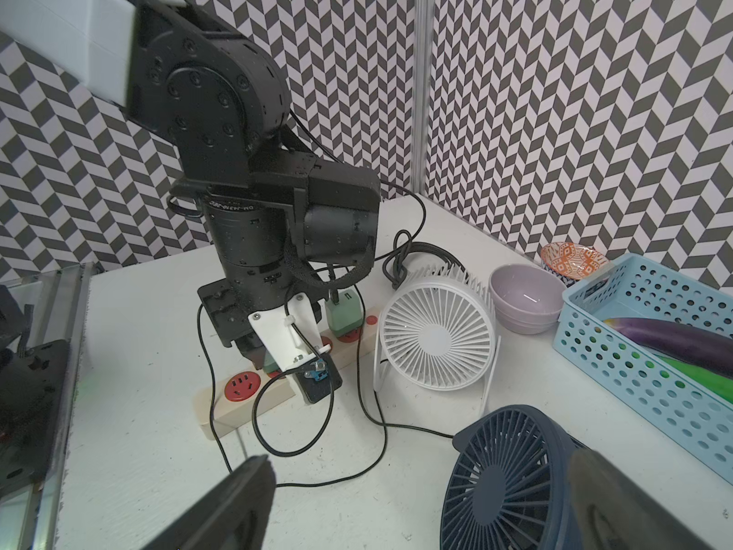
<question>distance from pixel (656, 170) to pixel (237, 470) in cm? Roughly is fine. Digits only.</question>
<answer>57</answer>
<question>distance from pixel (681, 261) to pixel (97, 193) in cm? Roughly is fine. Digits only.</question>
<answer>94</answer>
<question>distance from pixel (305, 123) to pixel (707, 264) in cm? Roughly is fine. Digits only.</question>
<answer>73</answer>
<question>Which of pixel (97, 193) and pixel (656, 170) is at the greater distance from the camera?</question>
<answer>pixel (97, 193)</answer>
